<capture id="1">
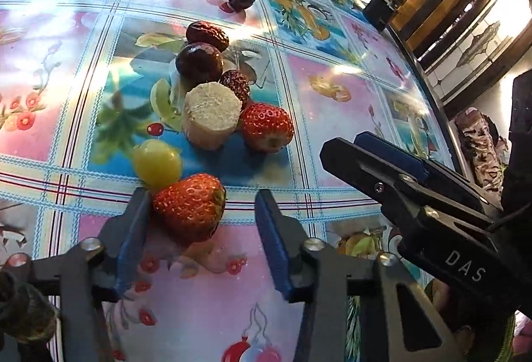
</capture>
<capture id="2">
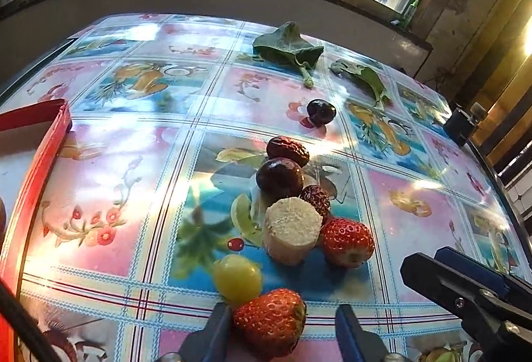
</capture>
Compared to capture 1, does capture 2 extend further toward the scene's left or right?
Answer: Left.
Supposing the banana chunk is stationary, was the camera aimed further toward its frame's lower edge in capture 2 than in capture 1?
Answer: No.
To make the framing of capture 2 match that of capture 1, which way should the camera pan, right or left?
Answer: Right.
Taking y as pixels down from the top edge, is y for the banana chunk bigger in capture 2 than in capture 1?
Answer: Yes.
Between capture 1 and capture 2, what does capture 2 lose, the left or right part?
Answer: Right.
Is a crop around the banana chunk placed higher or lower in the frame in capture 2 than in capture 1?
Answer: Lower.
